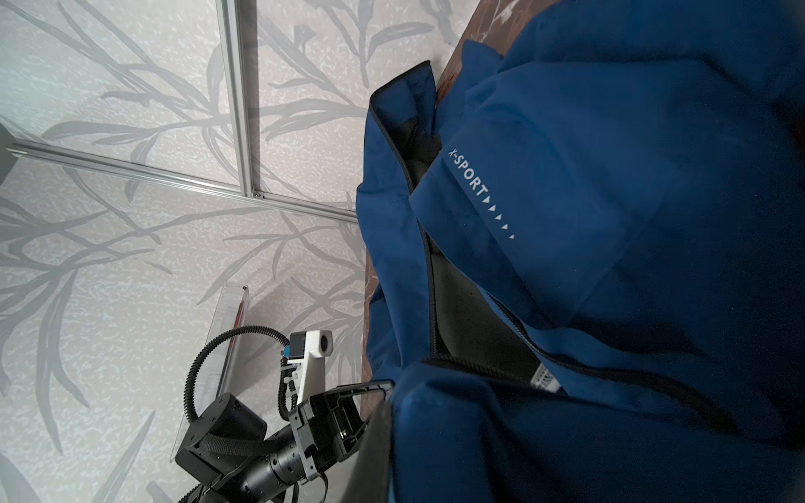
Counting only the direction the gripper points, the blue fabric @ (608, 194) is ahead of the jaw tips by 0.09 m.
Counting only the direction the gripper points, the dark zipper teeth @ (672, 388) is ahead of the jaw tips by 0.03 m.
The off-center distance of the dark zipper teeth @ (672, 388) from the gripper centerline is 0.13 m to the right.
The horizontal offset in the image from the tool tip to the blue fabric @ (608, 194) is 0.12 m to the right.
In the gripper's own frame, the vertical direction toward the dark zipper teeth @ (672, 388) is down.
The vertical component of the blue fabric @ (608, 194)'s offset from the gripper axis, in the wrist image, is 0.05 m up.
